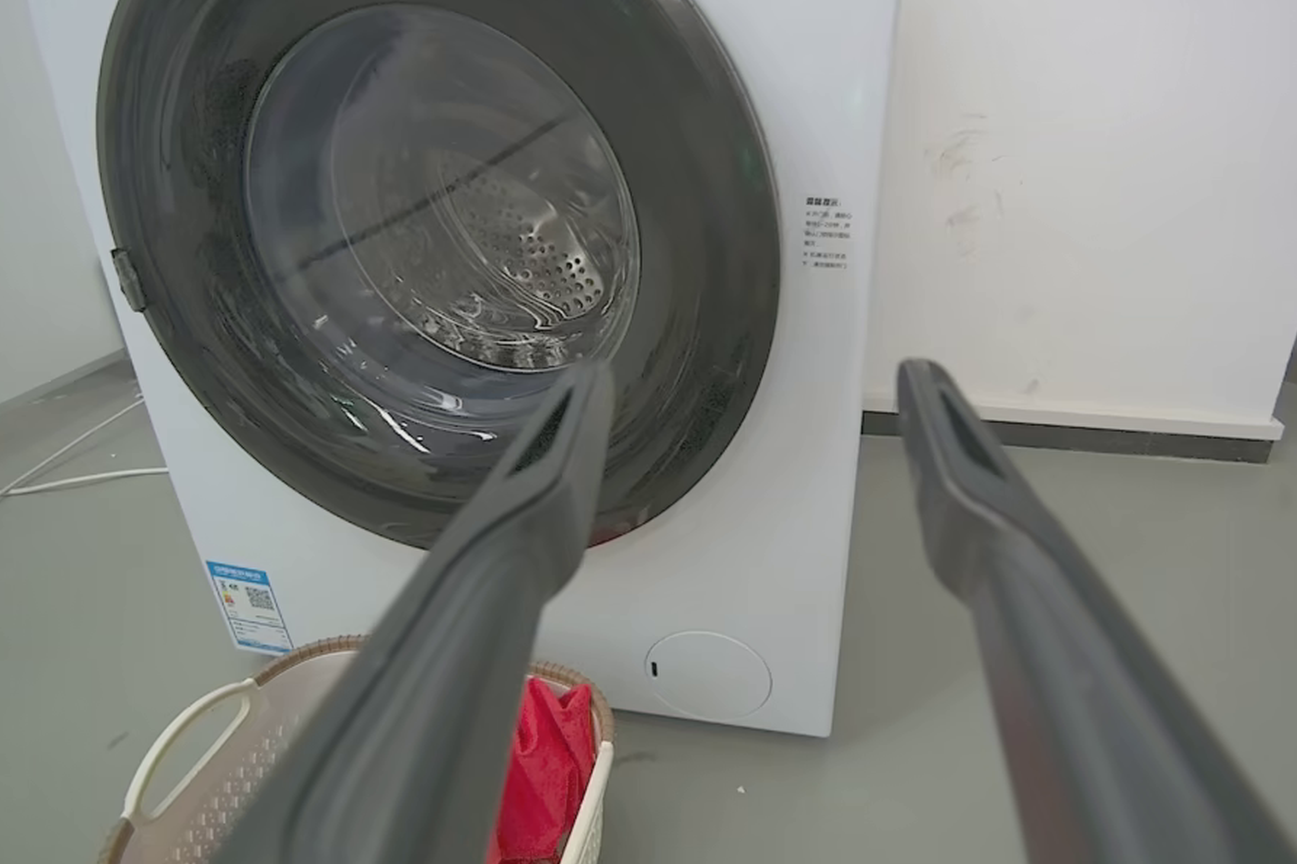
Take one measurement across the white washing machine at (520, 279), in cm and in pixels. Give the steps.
Real size: about 53.6 cm
Endpoints: (109, 279), (869, 279)
Size in the image = 869 - 109 = 760 px
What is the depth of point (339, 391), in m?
0.555
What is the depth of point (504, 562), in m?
0.077
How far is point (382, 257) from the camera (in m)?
0.556
